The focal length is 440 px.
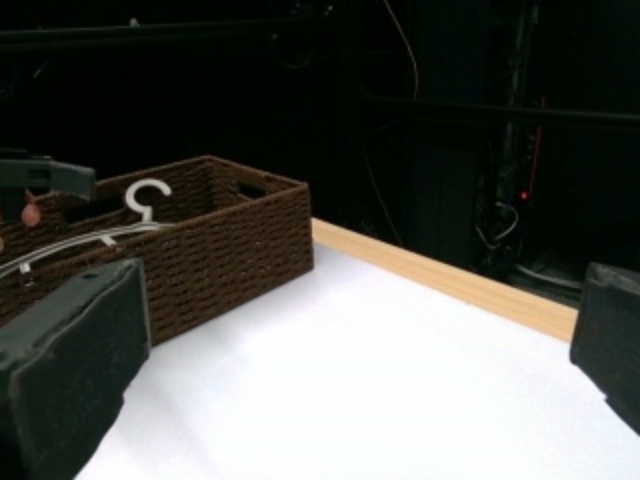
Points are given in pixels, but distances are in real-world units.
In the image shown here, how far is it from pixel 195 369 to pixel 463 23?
1.308 m

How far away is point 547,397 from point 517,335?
85 mm

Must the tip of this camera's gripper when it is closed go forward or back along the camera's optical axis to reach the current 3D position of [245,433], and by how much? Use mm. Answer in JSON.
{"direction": "forward", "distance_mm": 242}

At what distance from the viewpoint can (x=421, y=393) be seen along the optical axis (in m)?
0.381

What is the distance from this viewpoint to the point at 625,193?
4.481 feet

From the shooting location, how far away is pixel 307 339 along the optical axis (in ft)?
1.511

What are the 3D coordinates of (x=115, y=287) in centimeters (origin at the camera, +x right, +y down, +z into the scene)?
(-3.7, 0.9, 7.9)

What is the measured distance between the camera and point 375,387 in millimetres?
393

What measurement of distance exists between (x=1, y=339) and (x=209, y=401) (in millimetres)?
356

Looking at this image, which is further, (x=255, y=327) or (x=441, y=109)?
(x=441, y=109)

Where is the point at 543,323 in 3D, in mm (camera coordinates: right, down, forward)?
(249, 93, 487)

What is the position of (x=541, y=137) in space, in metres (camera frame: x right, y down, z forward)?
(0.840, -0.391, 1.654)

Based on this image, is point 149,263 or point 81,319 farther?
point 149,263

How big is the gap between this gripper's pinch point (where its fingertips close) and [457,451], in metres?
0.280

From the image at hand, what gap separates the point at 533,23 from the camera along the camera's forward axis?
4.758ft

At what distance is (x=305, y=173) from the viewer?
136.9cm

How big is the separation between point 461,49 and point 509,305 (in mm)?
1080

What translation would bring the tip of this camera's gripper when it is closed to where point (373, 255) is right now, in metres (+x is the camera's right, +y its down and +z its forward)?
(0.073, 0.017, 0.553)

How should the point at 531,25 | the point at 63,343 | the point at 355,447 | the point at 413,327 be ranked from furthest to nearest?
the point at 531,25 > the point at 413,327 > the point at 355,447 > the point at 63,343

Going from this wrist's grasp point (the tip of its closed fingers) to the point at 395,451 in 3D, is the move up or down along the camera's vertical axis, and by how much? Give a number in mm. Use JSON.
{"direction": "down", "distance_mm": 154}

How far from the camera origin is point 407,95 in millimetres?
1480

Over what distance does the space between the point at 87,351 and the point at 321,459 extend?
300 millimetres

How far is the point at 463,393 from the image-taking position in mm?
377

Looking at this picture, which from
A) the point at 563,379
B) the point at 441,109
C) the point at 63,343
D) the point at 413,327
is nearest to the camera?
the point at 63,343

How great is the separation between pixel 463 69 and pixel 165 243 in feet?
4.037

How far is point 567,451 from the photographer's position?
31.9 centimetres

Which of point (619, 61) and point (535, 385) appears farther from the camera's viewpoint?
point (619, 61)
